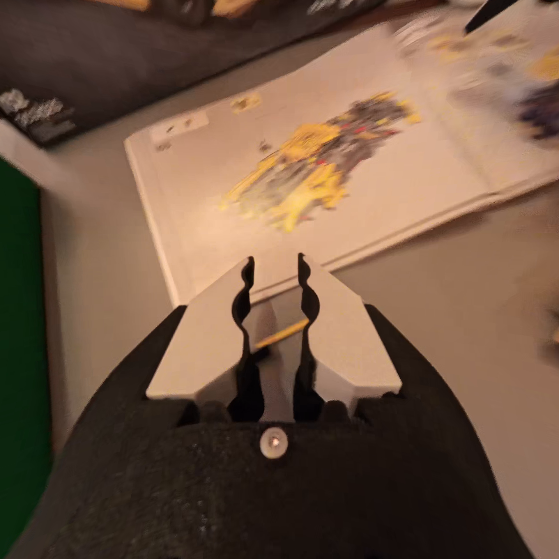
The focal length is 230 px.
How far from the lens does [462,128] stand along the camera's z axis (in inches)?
8.04

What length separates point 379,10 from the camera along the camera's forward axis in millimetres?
250

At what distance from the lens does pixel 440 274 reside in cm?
19.0

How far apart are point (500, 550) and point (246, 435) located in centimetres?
4.6

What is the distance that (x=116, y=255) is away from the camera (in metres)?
0.198

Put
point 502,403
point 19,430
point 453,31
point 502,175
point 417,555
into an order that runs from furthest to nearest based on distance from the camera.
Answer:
1. point 453,31
2. point 502,175
3. point 502,403
4. point 19,430
5. point 417,555

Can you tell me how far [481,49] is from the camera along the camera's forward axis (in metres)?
0.225

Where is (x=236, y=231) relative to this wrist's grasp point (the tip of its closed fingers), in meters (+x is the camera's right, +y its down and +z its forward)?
(-0.036, -0.026, 0.045)

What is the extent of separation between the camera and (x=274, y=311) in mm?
186

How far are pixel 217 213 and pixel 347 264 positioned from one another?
0.118 metres

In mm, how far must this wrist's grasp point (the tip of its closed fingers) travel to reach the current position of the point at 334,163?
109

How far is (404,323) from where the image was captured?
182 mm

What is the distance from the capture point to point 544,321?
181 mm

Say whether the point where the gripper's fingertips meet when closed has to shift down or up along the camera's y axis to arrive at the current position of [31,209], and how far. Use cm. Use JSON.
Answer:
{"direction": "up", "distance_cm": 4.4}

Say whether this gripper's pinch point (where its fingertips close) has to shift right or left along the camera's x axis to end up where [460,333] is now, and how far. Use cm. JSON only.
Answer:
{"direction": "right", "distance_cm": 13.9}

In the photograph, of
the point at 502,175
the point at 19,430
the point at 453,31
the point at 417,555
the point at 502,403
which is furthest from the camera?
the point at 453,31

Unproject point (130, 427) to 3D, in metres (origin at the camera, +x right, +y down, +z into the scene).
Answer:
(-0.035, 0.035, 0.056)

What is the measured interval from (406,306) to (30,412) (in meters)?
0.276

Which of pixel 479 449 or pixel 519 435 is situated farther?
pixel 519 435

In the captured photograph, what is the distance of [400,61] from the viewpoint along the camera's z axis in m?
0.206

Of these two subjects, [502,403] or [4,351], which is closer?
[4,351]

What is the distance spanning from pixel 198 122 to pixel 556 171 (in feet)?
1.026

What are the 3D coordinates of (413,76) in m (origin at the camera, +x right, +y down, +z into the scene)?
(0.115, -0.174, 0.201)

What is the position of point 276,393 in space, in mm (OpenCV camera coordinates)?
(-2, 84, 173)

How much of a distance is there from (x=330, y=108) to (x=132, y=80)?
0.174 m

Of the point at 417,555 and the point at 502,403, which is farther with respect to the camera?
the point at 502,403

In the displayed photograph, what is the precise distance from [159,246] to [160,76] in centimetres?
15.5
